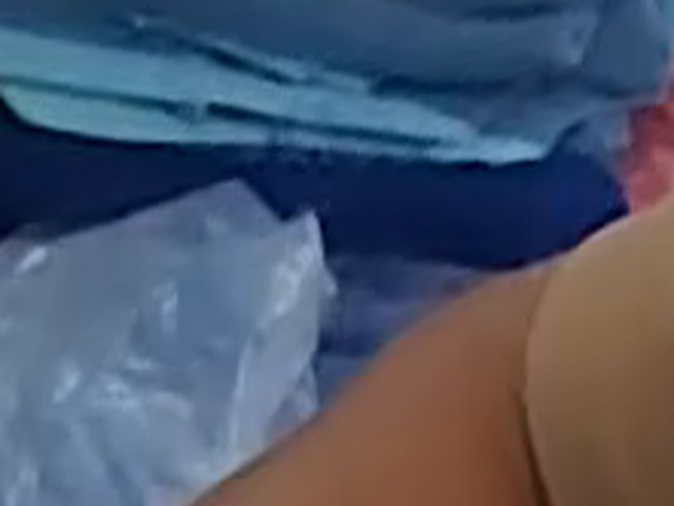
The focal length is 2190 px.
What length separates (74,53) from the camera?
3.058 feet

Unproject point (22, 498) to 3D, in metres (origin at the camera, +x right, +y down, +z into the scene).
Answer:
(-0.108, 0.085, 0.750)

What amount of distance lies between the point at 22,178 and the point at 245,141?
0.345ft

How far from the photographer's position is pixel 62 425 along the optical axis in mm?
758

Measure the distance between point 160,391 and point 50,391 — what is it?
4.0 centimetres

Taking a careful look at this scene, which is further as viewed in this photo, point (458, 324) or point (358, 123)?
point (358, 123)

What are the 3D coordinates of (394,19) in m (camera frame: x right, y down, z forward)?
(0.027, -0.108, 1.021)

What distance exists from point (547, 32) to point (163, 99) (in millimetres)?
229

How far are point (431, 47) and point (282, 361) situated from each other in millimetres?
305

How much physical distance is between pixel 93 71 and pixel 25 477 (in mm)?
236

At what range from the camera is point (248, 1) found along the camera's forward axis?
0.978 metres

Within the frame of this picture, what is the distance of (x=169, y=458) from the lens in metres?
0.769

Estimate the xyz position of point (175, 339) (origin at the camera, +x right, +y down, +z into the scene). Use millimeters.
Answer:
(-58, 31, 789)

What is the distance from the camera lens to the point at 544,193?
102.3cm

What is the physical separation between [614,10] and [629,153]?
0.102m

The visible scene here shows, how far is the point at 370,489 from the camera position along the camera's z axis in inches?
15.77

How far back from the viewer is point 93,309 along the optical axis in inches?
31.64

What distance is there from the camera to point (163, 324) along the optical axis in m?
0.796

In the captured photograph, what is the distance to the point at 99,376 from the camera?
2.548 feet
